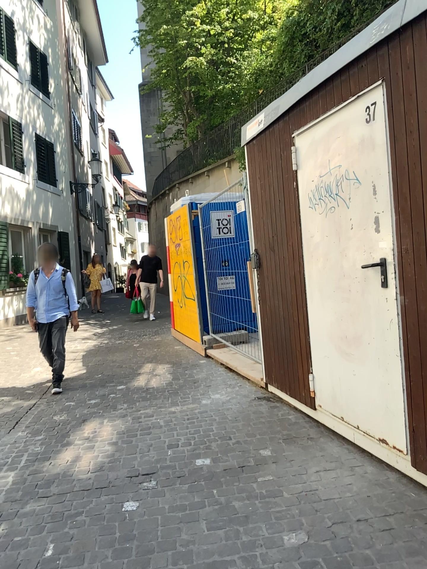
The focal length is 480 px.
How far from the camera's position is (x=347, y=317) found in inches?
118

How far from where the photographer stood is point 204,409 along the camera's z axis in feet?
13.8

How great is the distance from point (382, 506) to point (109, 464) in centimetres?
176

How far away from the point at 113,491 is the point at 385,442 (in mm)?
1617

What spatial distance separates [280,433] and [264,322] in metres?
0.95

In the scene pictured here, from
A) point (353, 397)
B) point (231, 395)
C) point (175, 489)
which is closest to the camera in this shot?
point (175, 489)

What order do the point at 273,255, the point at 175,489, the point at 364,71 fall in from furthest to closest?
the point at 273,255 > the point at 175,489 > the point at 364,71

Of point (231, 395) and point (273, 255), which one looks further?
point (231, 395)

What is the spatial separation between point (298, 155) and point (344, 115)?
2.10ft

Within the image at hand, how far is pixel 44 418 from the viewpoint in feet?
14.3

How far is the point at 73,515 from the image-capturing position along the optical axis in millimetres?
2602

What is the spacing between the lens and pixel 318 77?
9.95 feet

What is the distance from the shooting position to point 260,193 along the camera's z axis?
4113 millimetres

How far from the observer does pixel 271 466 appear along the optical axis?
2967 mm

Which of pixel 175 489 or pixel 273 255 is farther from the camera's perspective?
pixel 273 255

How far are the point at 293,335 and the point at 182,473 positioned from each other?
1.39m

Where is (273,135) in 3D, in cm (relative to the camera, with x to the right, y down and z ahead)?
(47, -117, 378)

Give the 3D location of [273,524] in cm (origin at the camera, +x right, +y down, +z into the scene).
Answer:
(29, 119, 234)

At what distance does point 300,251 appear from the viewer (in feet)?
11.7

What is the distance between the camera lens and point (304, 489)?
265 centimetres

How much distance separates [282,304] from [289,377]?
0.62 m

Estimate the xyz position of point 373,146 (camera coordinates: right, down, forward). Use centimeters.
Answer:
(85, -73, 256)

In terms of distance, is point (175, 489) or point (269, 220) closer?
point (175, 489)
